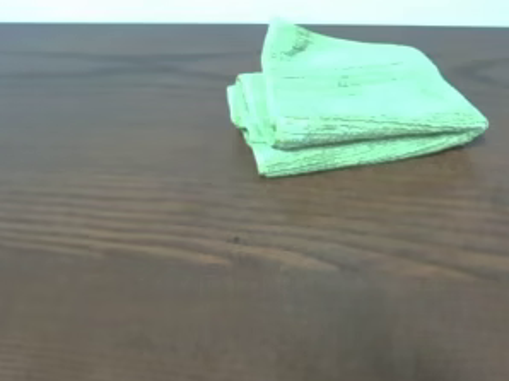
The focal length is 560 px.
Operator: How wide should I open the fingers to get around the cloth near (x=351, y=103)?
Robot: 0.156 metres
